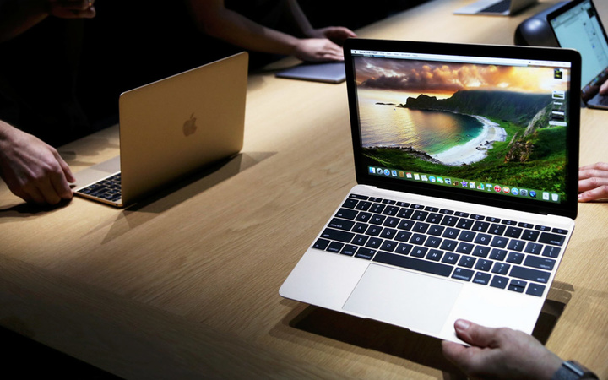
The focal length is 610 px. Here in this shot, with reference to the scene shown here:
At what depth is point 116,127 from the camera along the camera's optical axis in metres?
1.84

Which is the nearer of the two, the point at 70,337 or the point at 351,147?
the point at 70,337

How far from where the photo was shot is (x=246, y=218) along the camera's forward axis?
1.27 meters

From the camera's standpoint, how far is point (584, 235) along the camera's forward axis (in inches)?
43.2

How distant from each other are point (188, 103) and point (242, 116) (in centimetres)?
21

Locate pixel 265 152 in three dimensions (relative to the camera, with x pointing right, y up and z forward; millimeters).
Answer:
(-100, 97, 1586)

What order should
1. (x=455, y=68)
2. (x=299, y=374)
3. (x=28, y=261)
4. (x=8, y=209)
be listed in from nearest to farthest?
(x=299, y=374)
(x=455, y=68)
(x=28, y=261)
(x=8, y=209)

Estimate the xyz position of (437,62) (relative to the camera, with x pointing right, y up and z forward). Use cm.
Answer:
(22, 21, 101)

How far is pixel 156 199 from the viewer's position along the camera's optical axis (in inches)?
54.6

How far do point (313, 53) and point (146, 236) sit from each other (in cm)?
124

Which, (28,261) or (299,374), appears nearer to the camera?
(299,374)

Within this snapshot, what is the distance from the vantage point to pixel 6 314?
1019 mm

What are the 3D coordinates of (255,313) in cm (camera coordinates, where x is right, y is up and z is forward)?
(-8, -20, 99)

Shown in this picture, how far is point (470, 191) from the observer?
3.42ft

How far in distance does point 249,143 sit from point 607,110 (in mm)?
964

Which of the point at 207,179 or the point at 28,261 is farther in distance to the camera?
the point at 207,179

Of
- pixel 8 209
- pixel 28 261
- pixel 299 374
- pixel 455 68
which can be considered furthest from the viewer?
pixel 8 209

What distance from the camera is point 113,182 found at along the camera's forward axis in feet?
4.75

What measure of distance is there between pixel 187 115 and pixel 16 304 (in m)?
0.55

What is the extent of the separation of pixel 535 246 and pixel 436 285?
0.53ft

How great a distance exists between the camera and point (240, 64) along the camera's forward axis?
4.83 feet

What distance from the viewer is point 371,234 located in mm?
1025

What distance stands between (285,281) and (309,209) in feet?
1.09
